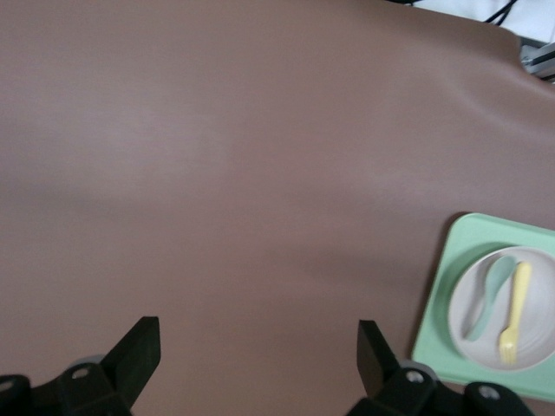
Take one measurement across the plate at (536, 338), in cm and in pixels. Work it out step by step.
Physical span ≈ 18.7 cm
Edges: (501, 250), (501, 370)
Span in the image = 370 - 250 = 120 px
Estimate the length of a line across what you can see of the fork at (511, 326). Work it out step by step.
Physical span ≈ 16.0 cm
Edges: (505, 363), (522, 262)
Span in the image = √((522 - 505)² + (363 - 262)²) = 102 px
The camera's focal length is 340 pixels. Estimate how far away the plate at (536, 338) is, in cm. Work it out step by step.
Depth = focal length · physical span / span in the image = 340 · 18.7 / 120 = 53.0 cm
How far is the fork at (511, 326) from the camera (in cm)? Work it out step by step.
Depth = focal length · physical span / span in the image = 340 · 16.0 / 102 = 53.3 cm
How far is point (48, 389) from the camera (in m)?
0.106
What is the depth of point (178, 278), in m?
0.491
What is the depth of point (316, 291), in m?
0.506
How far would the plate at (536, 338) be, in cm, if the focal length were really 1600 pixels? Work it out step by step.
Depth = focal length · physical span / span in the image = 1600 · 18.7 / 120 = 249.3 cm
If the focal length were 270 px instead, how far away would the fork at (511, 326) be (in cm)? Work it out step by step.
Depth = focal length · physical span / span in the image = 270 · 16.0 / 102 = 42.4 cm
